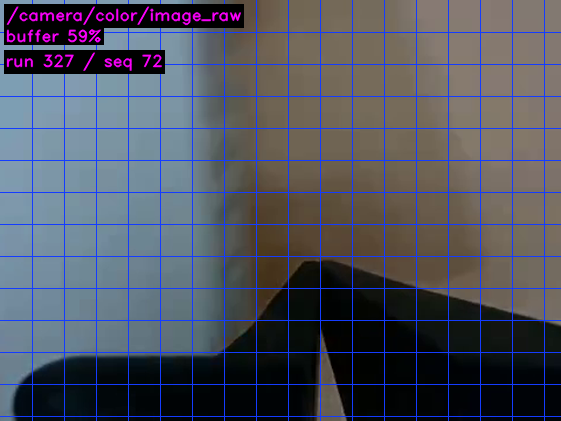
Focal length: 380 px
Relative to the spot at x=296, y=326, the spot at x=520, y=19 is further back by 6.0 cm.
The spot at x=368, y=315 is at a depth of 6.7 cm.
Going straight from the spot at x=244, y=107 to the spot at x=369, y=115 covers 4.2 cm.
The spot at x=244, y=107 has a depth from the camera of 12.7 cm.
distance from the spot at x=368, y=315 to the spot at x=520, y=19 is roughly 11.7 cm
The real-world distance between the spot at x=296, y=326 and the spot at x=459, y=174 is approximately 8.7 cm.
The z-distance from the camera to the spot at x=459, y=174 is 12.2 cm.
